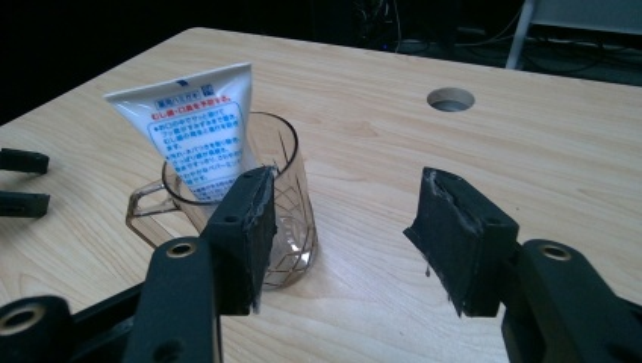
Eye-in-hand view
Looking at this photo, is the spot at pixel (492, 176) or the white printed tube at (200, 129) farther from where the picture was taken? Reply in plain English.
In terms of distance to the camera, between the spot at pixel (492, 176) and the white printed tube at (200, 129) the larger belongs to the spot at pixel (492, 176).
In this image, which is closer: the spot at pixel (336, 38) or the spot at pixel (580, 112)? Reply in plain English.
In this photo, of the spot at pixel (336, 38) and the spot at pixel (580, 112), the one closer to the camera is the spot at pixel (580, 112).
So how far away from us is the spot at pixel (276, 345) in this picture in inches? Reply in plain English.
The spot at pixel (276, 345) appears at a camera distance of 8.0 inches.
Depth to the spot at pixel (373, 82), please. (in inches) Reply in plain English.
Relative to the camera, the spot at pixel (373, 82) sits at a depth of 16.1 inches.
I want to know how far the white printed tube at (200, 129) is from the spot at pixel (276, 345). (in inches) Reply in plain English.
The white printed tube at (200, 129) and the spot at pixel (276, 345) sit about 5.5 inches from each other.
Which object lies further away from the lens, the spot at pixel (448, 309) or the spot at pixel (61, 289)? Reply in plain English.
Given the spot at pixel (448, 309) and the spot at pixel (61, 289), the farther one from the lens is the spot at pixel (61, 289).
